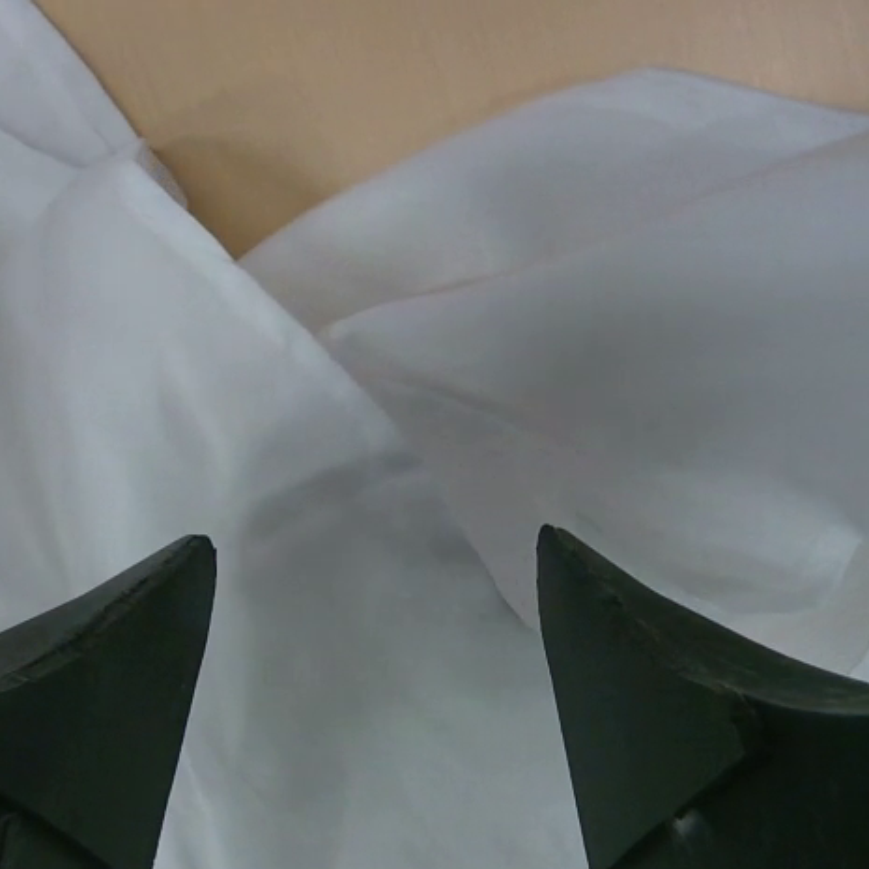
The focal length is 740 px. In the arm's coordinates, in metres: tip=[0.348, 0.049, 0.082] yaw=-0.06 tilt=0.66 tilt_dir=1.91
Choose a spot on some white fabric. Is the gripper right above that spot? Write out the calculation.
White fabric: at (49, 384)
Spot straight below the gripper: (422, 493)
Offset right in the image ≈ -0.109 m
Offset up in the image ≈ 0.024 m
Image right, in the arm's axes = (cos(yaw), sin(yaw)) = (cos(-0.06), sin(-0.06)) = (0.998, -0.060)
Image up, in the arm's axes = (-sin(yaw), cos(yaw)) = (0.060, 0.998)
Move = offset right × image right + offset up × image up = -0.109 × (0.998, -0.060) + 0.024 × (0.060, 0.998) = (-0.107, 0.030) m
Goal = tip + move = (0.348, 0.049) + (-0.107, 0.030) = (0.241, 0.079) m
Distance to move = √((-0.107)² + 0.030²) = 0.111 m
Lined up (within 0.02 m)? 0.111 ≥ 0.02, so no
